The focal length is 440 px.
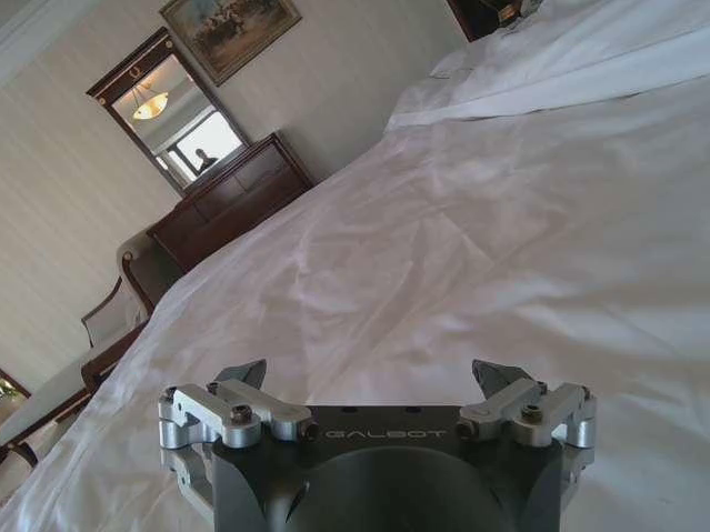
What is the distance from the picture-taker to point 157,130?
128.71 inches

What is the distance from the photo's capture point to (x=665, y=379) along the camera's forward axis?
8.58 inches

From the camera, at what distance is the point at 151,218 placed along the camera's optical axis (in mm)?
3510

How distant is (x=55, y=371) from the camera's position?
386.9 cm

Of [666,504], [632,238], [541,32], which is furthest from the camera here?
[541,32]

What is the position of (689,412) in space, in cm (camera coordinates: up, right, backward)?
(-6.7, 15.3, -20.0)

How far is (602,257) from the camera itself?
317 mm

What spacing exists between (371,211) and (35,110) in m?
3.545

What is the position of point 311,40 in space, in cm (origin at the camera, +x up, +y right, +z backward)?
(166.1, -31.9, -319.7)

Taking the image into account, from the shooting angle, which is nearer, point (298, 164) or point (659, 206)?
point (659, 206)

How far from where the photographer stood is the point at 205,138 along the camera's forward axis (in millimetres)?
3327

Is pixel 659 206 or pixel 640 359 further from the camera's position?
pixel 659 206

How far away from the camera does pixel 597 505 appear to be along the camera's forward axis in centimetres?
19.6

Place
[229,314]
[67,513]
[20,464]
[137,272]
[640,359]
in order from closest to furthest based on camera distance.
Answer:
1. [640,359]
2. [67,513]
3. [229,314]
4. [137,272]
5. [20,464]

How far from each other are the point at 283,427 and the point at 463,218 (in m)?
0.479

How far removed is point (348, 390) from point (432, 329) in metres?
0.096

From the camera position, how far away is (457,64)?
138.2 cm

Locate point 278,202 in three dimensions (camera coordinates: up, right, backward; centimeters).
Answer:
(45.0, -54.5, -309.9)

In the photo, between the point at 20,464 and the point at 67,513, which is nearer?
the point at 67,513

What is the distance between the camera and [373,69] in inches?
129.90

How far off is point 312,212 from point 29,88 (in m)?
3.264

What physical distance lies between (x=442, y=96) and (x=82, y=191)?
3.284 m

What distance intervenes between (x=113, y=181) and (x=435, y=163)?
3.339 m
